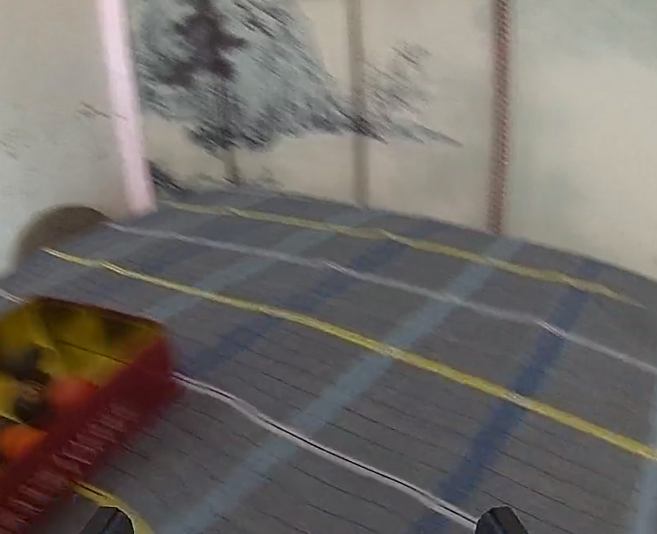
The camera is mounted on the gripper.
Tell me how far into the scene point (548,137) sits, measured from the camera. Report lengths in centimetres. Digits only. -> 81.0
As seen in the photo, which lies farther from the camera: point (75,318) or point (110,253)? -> point (110,253)
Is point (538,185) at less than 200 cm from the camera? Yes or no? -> yes
